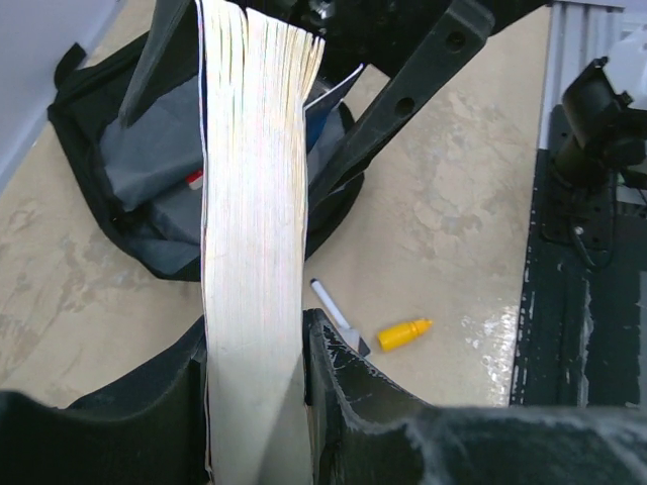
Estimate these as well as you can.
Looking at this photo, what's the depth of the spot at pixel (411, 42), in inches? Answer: Approximately 8.1 inches
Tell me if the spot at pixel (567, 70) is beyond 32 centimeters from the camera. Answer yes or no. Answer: Yes
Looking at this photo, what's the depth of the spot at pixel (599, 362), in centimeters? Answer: Approximately 44.8 centimeters
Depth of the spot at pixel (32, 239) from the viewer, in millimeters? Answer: Approximately 553 millimeters
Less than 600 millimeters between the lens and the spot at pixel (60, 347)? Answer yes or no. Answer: Yes
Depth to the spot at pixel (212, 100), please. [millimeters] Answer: Approximately 110 millimeters
